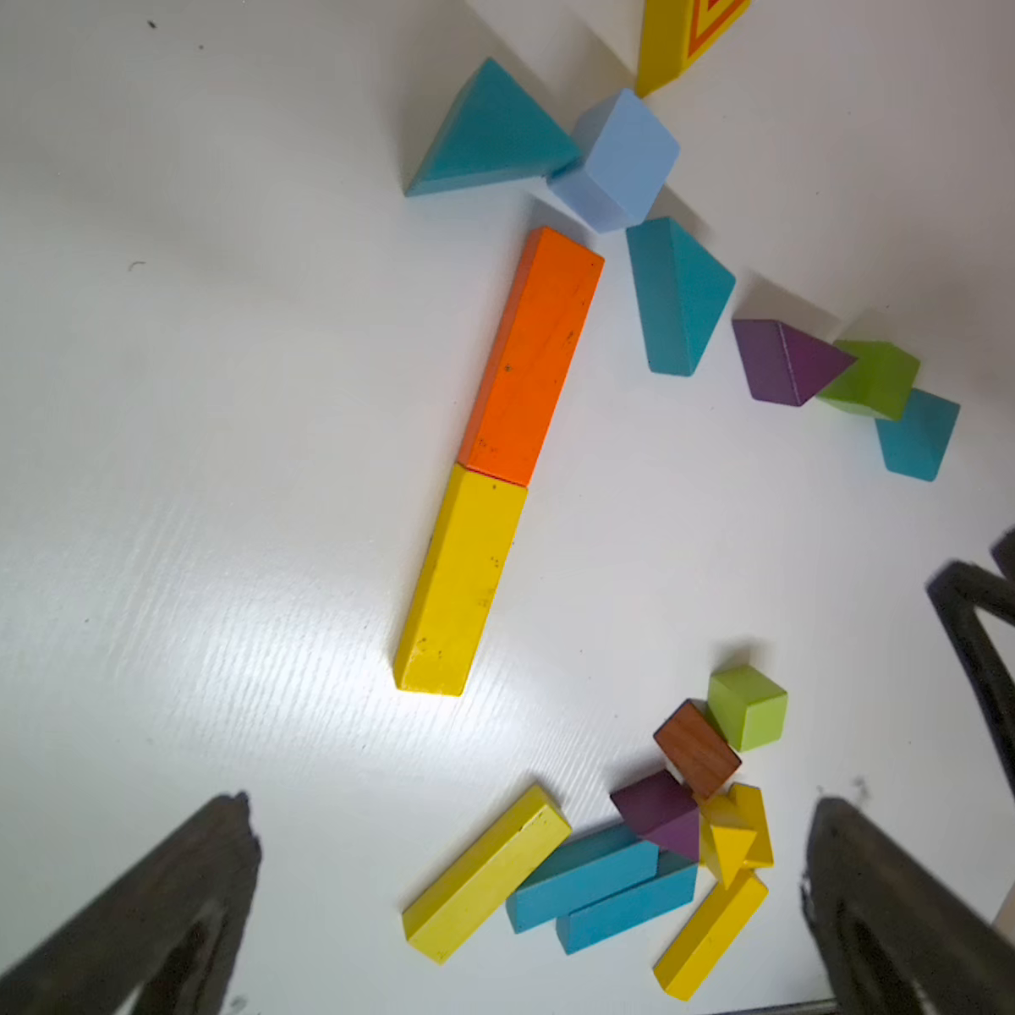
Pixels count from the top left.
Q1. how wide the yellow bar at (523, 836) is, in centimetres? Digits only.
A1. 3.2

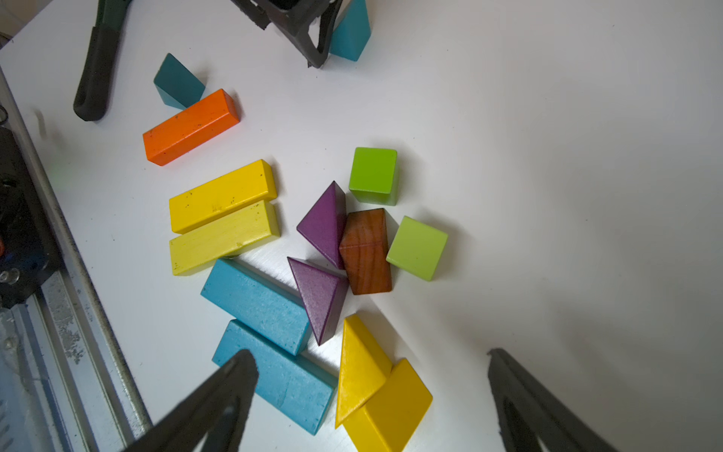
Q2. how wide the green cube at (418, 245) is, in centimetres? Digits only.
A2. 3.0

